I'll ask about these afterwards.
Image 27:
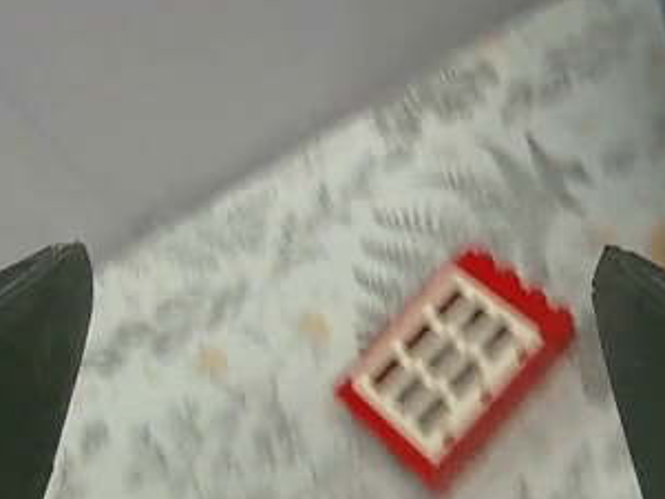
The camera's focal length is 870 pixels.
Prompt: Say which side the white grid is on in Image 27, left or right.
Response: right

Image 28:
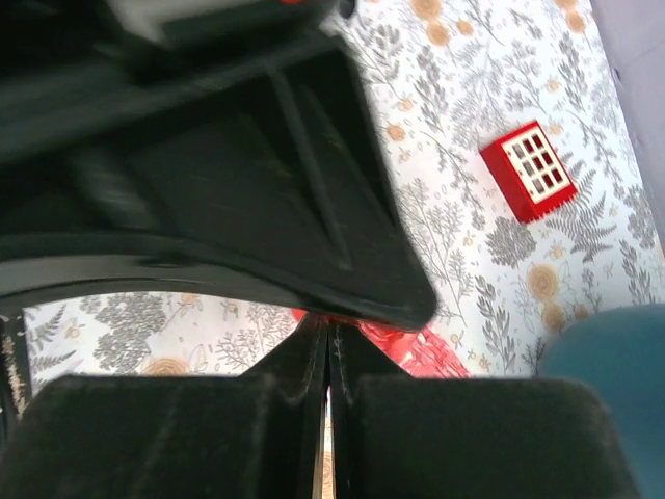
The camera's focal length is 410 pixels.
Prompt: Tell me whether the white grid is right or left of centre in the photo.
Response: right

